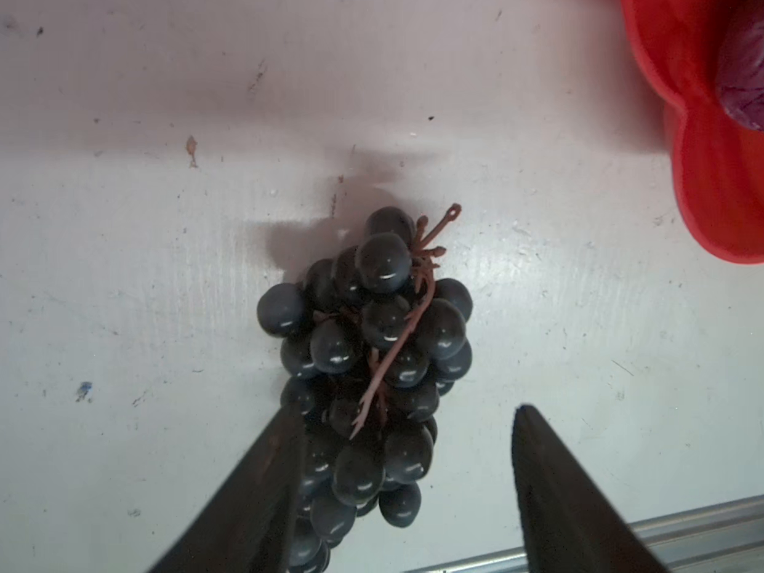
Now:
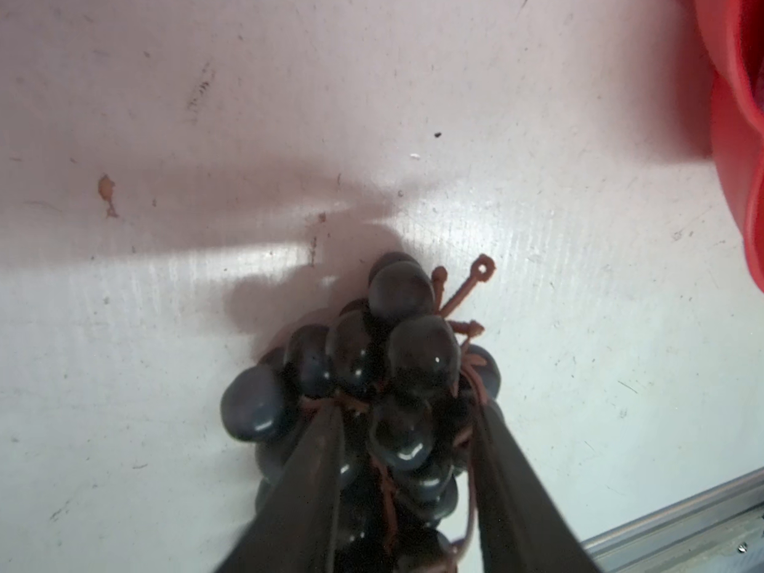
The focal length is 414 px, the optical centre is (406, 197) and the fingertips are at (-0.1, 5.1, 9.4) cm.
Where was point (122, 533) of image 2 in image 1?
[181, 428]
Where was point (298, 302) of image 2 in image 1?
[320, 247]
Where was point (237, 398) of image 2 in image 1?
[269, 301]
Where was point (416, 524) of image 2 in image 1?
[402, 415]
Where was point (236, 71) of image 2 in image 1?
[282, 65]
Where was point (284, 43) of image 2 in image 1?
[315, 46]
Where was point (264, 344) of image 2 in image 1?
[293, 277]
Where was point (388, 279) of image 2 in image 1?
[379, 217]
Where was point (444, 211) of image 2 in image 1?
[438, 181]
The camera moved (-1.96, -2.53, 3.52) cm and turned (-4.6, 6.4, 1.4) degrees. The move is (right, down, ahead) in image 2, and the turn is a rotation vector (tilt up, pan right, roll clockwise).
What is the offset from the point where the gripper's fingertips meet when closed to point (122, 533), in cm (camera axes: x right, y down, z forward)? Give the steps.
Match in image 1: (181, 428)
Lens distortion: small
With the camera's turn undone = (181, 428) rotated by (4.6, -6.4, -1.4) degrees = (134, 406)
Parallax in y = 406 - 533 = -127 px
Pixels from centre = 406 - 197 = 209 px
Depth = (focal length * move down - pixels from centre * move ahead) / parallax = (414 * (-2.53) - 209 * 3.52) / (-127) = (-1047.42 - 735.68) / (-127) = -1783.1 / (-127) = 14.0 cm
Right of the camera: about -9.6 cm
Down from the camera: about 10.7 cm
Offset = (right, down, depth) - fingertips = (-9.6, 10.7, 14.0) - (-0.1, 5.1, 9.4) = (-9.5, 5.6, 4.6) cm
Between the fingers? no
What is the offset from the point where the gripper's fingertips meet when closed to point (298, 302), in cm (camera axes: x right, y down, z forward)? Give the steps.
Match in image 1: (320, 247)
Lens distortion: small
With the camera's turn undone = (320, 247) rotated by (4.6, -6.4, -1.4) degrees = (272, 217)
Parallax in y = 217 - 302 = -85 px
Pixels from centre = 217 - 197 = 20 px
Depth = (focal length * move down - pixels from centre * move ahead) / parallax = (414 * (-2.53) - 20 * 3.52) / (-85) = (-1047.42 - 70.4) / (-85) = -1117.82 / (-85) = 13.2 cm
Right of the camera: about -3.5 cm
Down from the camera: about 3.1 cm
Offset = (right, down, depth) - fingertips = (-3.5, 3.1, 13.2) - (-0.1, 5.1, 9.4) = (-3.4, -2.0, 3.8) cm
Between the fingers? no
